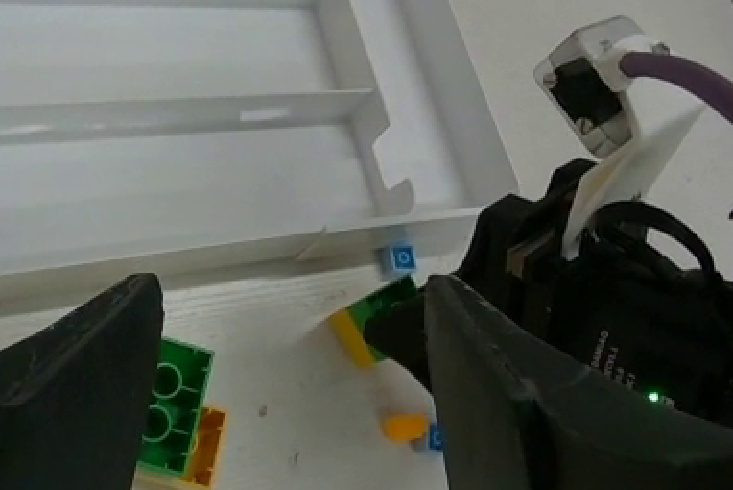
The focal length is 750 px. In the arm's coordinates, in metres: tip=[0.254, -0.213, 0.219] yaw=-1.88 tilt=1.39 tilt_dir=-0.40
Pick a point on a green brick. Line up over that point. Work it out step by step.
Green brick: pixel (185, 366)
Spot straight below the gripper: (111, 457)
Error right in the image: about 0.013 m
Error up in the image: about 0.024 m
Image right, in the arm's axes = (cos(yaw), sin(yaw)) = (cos(-1.88), sin(-1.88)) = (-0.304, -0.953)
Image up, in the arm's axes = (-sin(yaw), cos(yaw)) = (0.953, -0.304)
Move = error right * image right + error up * image up = 0.013 * (-0.304, -0.953) + 0.024 * (0.953, -0.304) = (0.019, -0.020) m
New position = tip + move = (0.254, -0.213) + (0.019, -0.020) = (0.273, -0.233) m
Distance to move = sqrt(0.019^2 + (-0.020)^2) = 0.028 m
Lined up before the move (within 0.02 m)? 0.028 >= 0.02, so no
